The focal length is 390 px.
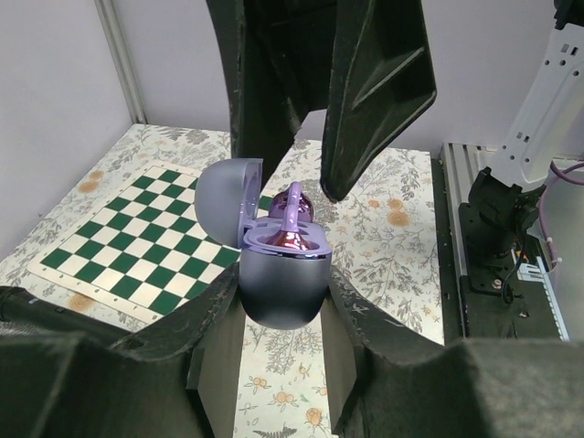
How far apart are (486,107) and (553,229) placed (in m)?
0.29

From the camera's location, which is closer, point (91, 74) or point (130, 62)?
point (91, 74)

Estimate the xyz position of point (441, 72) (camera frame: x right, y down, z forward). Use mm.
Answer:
(298, -290, 783)

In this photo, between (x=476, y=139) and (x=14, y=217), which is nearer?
(x=14, y=217)

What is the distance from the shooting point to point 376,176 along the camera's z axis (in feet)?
2.61

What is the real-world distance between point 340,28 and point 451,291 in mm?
528

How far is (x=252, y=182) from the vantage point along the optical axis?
0.11m

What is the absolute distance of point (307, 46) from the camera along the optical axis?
0.645 feet

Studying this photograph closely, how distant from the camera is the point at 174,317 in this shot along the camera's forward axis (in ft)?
0.30

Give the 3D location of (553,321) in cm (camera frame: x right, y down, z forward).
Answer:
(36.0, 14.1, 53.8)

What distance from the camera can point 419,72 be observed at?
17.3 centimetres

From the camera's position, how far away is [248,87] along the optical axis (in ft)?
0.57

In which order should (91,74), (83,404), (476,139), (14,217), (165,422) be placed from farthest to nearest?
(476,139), (91,74), (14,217), (165,422), (83,404)

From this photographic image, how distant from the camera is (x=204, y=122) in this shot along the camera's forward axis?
96.4 cm

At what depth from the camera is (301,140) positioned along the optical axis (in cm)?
89.7

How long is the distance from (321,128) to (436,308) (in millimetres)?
495

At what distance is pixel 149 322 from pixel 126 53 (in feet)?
2.07
